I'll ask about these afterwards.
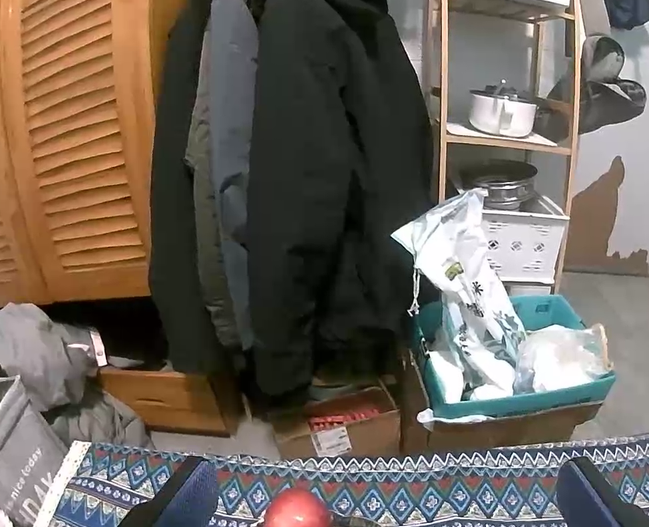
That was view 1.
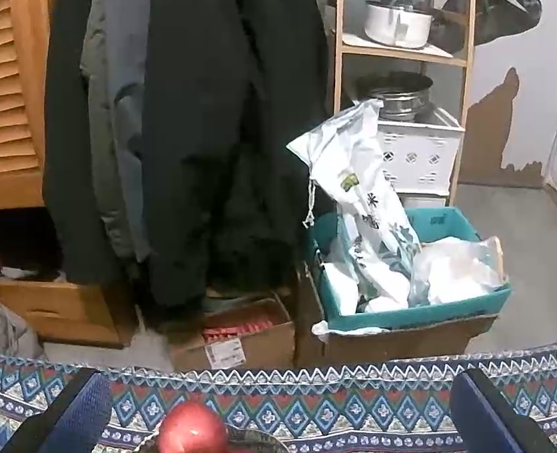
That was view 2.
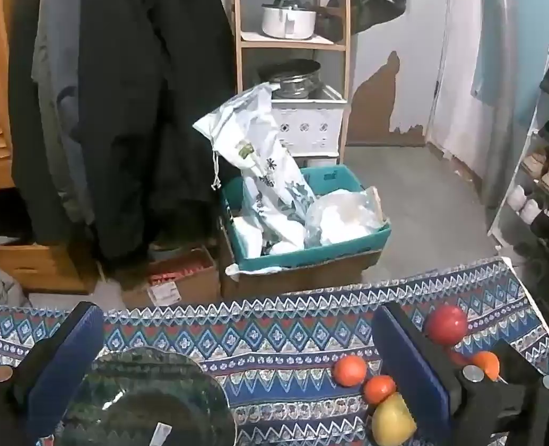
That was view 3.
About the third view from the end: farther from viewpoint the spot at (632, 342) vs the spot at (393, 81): The spot at (632, 342).
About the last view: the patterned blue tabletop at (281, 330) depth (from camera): 47.6 cm.
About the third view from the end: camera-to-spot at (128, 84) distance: 60.1 cm.
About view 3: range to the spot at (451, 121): 171.0 cm.
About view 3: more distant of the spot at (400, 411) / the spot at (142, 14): The spot at (142, 14).
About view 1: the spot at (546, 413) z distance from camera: 59.1 cm.
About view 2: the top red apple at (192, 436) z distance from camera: 34.2 cm.
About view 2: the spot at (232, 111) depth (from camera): 58.8 cm.
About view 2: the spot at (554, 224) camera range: 152.4 cm.
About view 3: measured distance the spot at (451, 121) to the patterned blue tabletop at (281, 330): 180.7 cm.
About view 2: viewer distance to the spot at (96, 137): 57.3 cm.
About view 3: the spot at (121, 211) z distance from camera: 59.9 cm.
